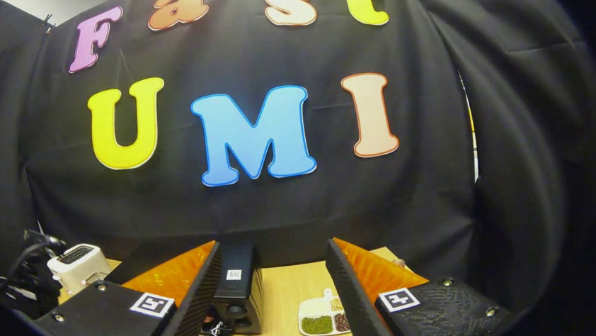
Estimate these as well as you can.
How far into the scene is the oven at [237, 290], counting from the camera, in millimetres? 359 mm
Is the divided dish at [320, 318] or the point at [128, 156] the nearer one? the divided dish at [320, 318]
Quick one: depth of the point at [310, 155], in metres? 0.668 m
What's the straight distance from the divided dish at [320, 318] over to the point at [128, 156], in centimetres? 74.3 cm
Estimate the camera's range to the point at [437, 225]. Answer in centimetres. 73.9 cm
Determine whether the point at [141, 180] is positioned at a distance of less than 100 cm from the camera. yes
